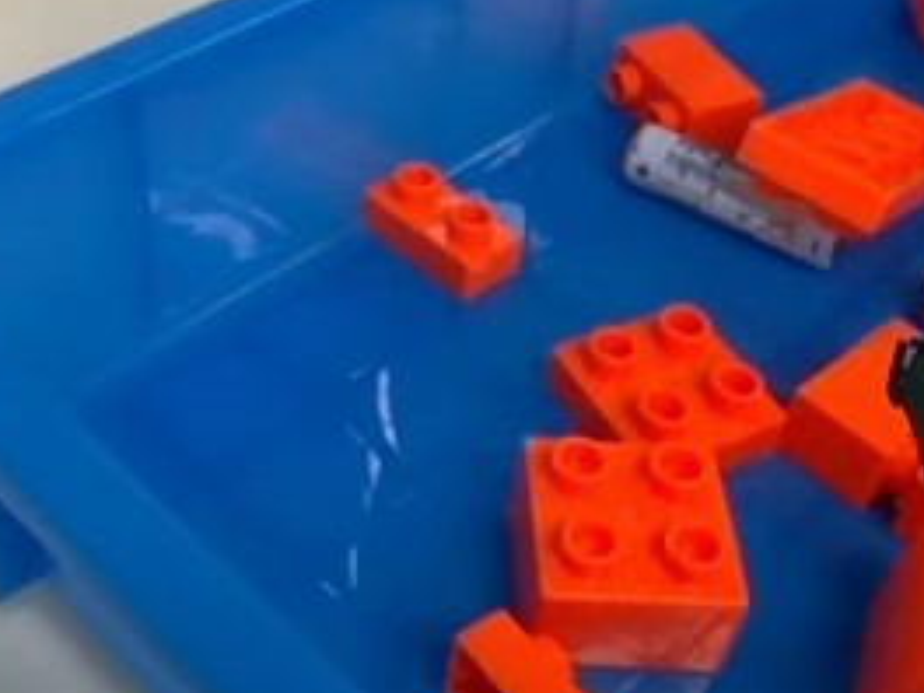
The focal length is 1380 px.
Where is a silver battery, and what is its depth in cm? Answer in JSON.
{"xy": [670, 166], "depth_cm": 28.9}
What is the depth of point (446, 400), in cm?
25.2
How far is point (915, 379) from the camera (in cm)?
10.2
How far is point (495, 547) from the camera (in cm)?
22.8
